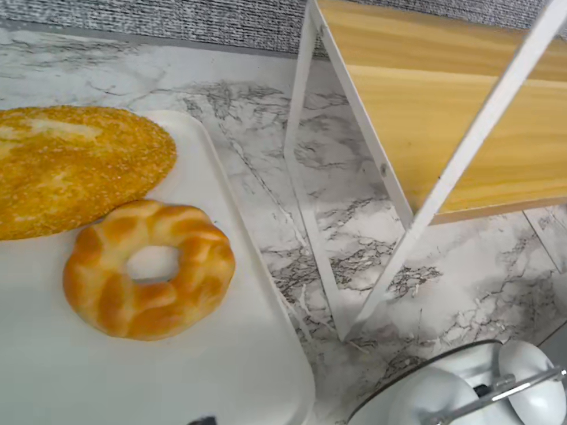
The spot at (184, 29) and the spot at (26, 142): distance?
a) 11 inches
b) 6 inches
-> a)
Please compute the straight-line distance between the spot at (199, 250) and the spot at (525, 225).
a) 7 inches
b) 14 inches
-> b)
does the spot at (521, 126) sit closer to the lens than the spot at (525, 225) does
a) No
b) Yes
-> b)
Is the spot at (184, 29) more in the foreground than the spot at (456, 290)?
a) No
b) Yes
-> a)
